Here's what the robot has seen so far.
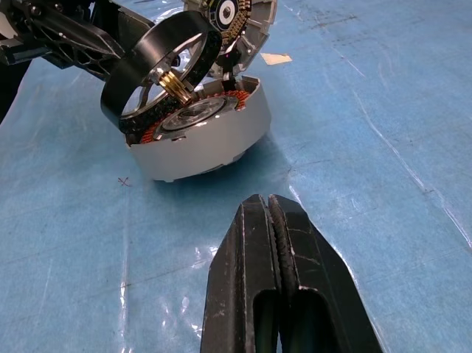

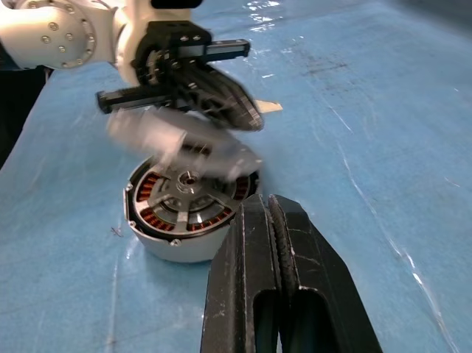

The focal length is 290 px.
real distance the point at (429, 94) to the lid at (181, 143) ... 10.4 inches
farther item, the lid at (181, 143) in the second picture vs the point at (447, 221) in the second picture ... The point at (447, 221) in the second picture
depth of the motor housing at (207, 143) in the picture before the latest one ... 5.9 inches
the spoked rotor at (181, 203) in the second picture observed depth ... 7.3 inches
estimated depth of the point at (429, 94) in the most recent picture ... 11.2 inches
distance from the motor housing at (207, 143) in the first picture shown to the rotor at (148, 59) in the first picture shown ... 2.0 inches
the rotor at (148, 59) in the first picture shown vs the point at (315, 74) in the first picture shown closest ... The rotor at (148, 59) in the first picture shown
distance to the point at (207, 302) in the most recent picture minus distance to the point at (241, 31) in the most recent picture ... -16.0 inches
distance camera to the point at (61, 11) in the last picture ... 8.0 inches
